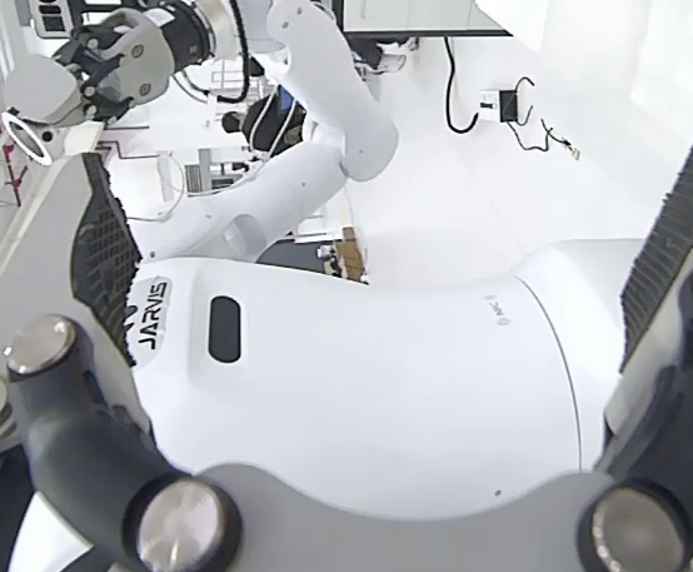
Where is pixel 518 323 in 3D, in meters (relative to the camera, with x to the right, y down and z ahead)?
(0.138, 0.034, 0.520)

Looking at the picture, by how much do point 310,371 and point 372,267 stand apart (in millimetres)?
4111

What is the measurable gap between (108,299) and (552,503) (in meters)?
0.071

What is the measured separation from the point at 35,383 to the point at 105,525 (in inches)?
0.84

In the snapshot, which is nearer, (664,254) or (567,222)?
(664,254)

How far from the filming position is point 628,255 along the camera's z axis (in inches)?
21.86

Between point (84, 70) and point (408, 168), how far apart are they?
329.7cm

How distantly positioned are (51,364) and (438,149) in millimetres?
3112

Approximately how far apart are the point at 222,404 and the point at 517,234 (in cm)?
205.6

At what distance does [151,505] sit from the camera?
0.070 metres

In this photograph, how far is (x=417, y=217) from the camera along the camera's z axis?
142.73 inches

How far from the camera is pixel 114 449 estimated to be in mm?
77

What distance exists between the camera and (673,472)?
66mm

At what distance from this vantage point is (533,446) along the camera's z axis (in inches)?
19.06

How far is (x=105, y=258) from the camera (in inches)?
4.13

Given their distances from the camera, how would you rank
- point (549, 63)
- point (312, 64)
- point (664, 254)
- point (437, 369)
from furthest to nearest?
point (549, 63) → point (312, 64) → point (437, 369) → point (664, 254)

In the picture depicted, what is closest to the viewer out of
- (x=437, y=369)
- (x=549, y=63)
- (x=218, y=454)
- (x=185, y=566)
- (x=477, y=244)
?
(x=185, y=566)

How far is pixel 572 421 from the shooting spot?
492 millimetres

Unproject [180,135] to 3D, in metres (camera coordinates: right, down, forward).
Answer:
(-1.713, -1.457, 5.995)

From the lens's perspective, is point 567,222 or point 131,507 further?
point 567,222

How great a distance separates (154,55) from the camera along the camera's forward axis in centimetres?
46.9

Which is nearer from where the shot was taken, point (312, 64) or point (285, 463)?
point (285, 463)

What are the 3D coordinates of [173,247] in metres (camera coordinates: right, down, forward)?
(-0.176, -0.039, 0.625)
